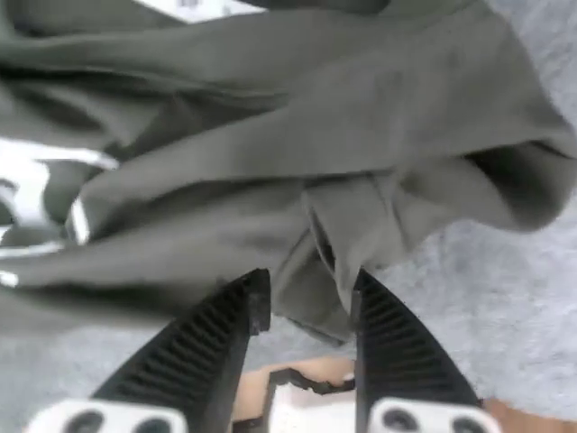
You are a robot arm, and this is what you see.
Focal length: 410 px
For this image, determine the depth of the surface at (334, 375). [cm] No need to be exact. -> 25cm
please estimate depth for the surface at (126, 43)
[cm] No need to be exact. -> 12cm
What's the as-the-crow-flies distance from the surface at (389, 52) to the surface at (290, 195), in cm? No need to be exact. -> 6cm
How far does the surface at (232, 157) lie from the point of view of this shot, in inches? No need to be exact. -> 5in
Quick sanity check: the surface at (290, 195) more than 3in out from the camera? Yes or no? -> Yes
